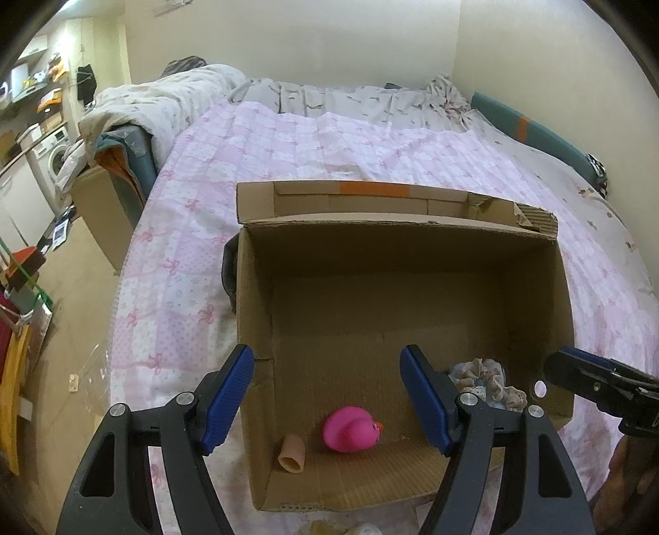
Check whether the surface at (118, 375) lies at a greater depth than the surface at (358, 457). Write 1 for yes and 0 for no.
1
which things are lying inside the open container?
a pink rubber duck, a tan tube and a bunched-up scrunchie-like cloth
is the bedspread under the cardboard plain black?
no, it's pale pink and white with a pattern
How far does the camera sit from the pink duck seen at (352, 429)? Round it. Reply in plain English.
From where the picture was taken, the pink duck seen at (352, 429) is about 18 cm away.
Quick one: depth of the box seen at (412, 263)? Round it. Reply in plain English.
The camera depth at the box seen at (412, 263) is 23 cm.
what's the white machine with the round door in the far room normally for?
it's normally used for washing clothes.
